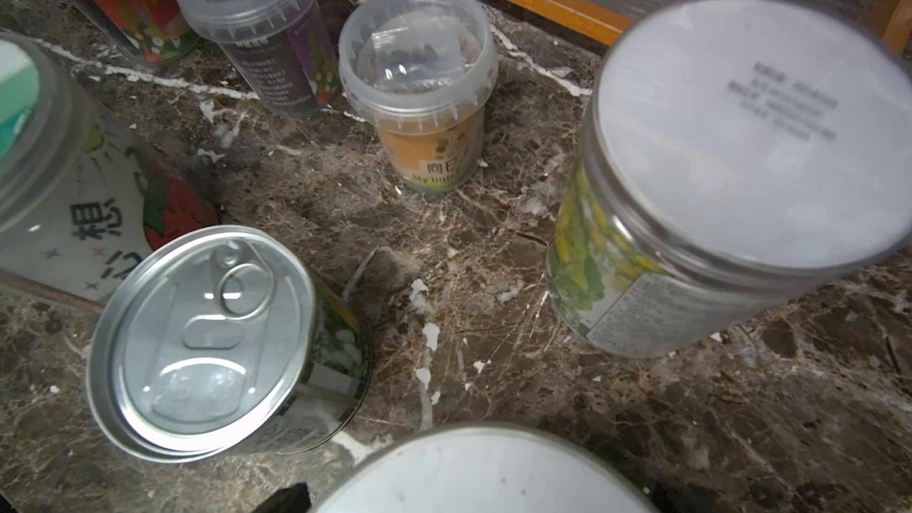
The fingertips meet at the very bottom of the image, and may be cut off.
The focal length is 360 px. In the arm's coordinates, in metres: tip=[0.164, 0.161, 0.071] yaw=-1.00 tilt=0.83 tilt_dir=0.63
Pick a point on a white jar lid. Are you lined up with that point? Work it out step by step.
White jar lid: pixel (761, 132)
Spot straight below the gripper: (477, 501)
Gap right in the picture ≈ 0.071 m
Gap up in the picture ≈ 0.081 m
Picture right, in the arm's axes = (cos(yaw), sin(yaw)) = (cos(-1.00), sin(-1.00)) = (0.540, -0.841)
Picture up, in the arm's axes = (-sin(yaw), cos(yaw)) = (0.841, 0.540)
Move = gap right · picture right + gap up · picture up = 0.071 · (0.540, -0.841) + 0.081 · (0.841, 0.540) = (0.106, -0.016) m
Goal = tip + move = (0.164, 0.161) + (0.106, -0.016) = (0.270, 0.145) m
Distance to move = √(0.106² + (-0.016)²) = 0.107 m
Lined up (within 0.02 m)? 0.107 ≥ 0.02, so no
